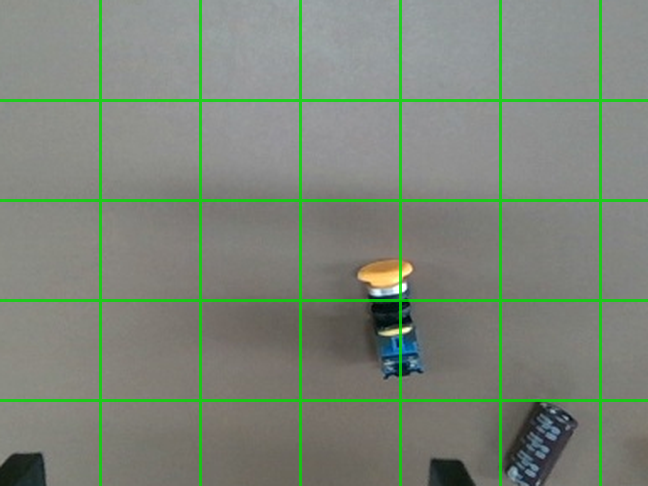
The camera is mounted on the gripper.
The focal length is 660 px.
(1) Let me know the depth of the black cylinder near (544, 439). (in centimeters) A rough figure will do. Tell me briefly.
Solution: Roughly 49 centimetres from the viewpoint.
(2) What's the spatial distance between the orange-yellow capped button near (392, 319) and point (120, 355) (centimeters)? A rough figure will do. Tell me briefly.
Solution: Best guess: 21 centimetres.
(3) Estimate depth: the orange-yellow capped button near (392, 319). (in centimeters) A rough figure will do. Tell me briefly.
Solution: 46 centimetres, roughly.
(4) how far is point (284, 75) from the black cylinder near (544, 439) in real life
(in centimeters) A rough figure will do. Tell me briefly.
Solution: 32 centimetres
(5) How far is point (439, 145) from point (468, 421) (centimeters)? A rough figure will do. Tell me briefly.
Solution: 21 centimetres
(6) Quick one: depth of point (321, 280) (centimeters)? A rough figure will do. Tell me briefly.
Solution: About 49 centimetres from the camera.
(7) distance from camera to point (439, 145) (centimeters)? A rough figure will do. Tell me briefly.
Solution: Point (439, 145) sits about 47 centimetres away.
